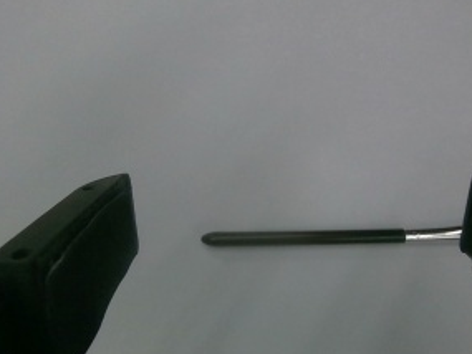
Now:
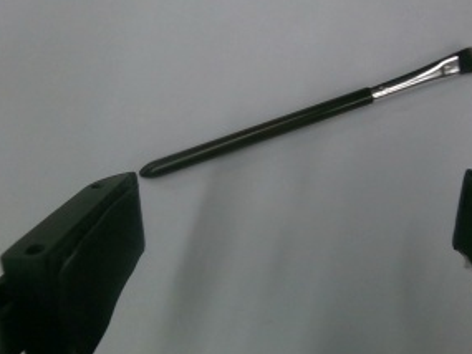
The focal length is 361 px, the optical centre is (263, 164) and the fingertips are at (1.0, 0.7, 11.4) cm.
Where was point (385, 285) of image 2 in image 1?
out of view
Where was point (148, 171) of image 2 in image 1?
[208, 238]
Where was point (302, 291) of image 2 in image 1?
out of view
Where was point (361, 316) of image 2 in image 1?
out of view
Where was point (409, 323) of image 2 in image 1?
out of view
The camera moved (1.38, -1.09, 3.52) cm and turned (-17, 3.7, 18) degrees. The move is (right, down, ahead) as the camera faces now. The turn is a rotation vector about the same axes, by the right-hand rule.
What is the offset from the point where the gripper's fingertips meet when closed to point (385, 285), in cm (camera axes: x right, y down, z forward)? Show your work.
Match in image 1: out of view, so can't triangulate
Depth ~ 15.6 cm
Right of the camera = (x - centre x) * depth / focal length = (385 - 263) * 15.6 / 361 = 5.3 cm
Down from the camera = (y - centre y) * depth / focal length = (285 - 164) * 15.6 / 361 = 5.2 cm
From the fingertips = (right, down, depth) - fingertips = (5.3, 5.2, 15.6) - (1.0, 0.7, 11.4) = (4.3, 4.5, 4.2) cm
Would the fingertips close on that exact spot? no
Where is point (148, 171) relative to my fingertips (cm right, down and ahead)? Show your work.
Match in image 1: (208, 238)
Lens distortion: small
With the camera's turn undone = (208, 238) rotated by (17, -3.7, -18) degrees = (194, 149)
Disparity in x = 194 - 148 = 46 px
Pixels from centre = 194 - 263 = -69 px
Depth = (focal length * move right - pixels from centre * move ahead) / disparity = (361 * 1.38 - (-69) * 3.52) / 46 = (498.18 - (-242.88)) / 46 = 741.06 / 46 = 16.1 cm
Right of the camera = (x - centre x) * depth / focal length = (148 - 263) * 16.1 / 361 = -5.1 cm
Down from the camera = (y - centre y) * depth / focal length = (171 - 164) * 16.1 / 361 = 0.3 cm
From the fingertips = (right, down, depth) - fingertips = (-5.1, 0.3, 16.1) - (1.0, 0.7, 11.4) = (-6.1, -0.4, 4.7) cm
Would the fingertips close on that exact spot? no
